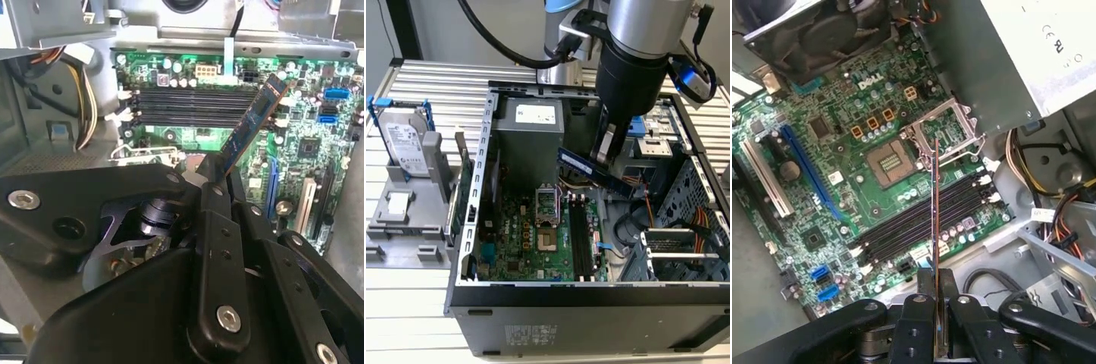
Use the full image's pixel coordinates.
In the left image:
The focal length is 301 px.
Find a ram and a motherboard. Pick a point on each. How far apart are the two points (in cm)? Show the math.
Ram: at (255, 122), depth ~ 14.5 cm
Motherboard: at (301, 143), depth ~ 31.4 cm
Gap across the image ~ 7.5 cm
Depth gap = 31.4 - 14.5 = 16.9 cm
Distance = sqrt(gap across the image**2 + depth gap**2) = sqrt(7.5**2 + 16.9**2) = 18.5 cm
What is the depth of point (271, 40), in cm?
28.1
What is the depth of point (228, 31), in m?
0.277
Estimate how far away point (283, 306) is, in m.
0.074
